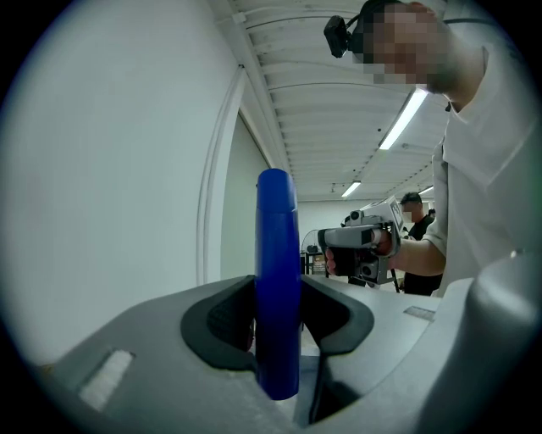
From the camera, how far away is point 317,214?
487.6cm

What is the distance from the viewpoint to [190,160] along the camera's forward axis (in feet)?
1.449

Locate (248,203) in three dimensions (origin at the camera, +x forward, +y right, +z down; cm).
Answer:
(149.3, -26.3, -13.8)

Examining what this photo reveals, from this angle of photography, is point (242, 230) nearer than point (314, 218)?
Yes

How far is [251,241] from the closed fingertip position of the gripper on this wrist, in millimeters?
1477

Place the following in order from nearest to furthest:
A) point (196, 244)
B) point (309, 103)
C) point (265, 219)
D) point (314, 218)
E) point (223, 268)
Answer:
1. point (265, 219)
2. point (196, 244)
3. point (223, 268)
4. point (309, 103)
5. point (314, 218)

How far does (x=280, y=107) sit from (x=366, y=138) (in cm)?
156.5

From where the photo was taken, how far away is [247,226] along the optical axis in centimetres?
146.8

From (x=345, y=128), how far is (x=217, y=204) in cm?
221.2

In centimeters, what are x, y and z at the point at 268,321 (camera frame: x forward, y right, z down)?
(6.6, -0.1, 6.6)

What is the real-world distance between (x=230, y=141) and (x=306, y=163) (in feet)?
7.952

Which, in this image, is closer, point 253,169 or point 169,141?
point 169,141

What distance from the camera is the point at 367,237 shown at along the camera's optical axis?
0.168 meters

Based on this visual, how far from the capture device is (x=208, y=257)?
0.480 m

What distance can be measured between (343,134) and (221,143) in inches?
82.75

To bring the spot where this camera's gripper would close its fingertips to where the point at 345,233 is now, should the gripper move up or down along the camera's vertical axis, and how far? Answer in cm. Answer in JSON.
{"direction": "up", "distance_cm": 2.8}

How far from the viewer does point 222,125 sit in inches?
23.41

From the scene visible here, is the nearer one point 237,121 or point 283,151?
point 237,121

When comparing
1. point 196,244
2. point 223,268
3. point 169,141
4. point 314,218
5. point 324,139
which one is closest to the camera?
point 169,141

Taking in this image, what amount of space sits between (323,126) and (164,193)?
2179mm

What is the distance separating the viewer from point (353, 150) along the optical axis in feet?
6.858

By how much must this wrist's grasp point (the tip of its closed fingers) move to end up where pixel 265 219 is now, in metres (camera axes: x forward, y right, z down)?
(-0.030, -0.011, -0.051)

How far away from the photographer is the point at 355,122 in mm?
1452

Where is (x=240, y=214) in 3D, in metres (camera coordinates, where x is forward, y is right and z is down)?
(1.313, -0.312, -0.015)

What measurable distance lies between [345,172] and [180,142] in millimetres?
3540

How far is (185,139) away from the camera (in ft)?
1.318

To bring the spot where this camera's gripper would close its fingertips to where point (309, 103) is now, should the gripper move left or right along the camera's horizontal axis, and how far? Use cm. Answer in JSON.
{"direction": "right", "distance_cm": 48.8}
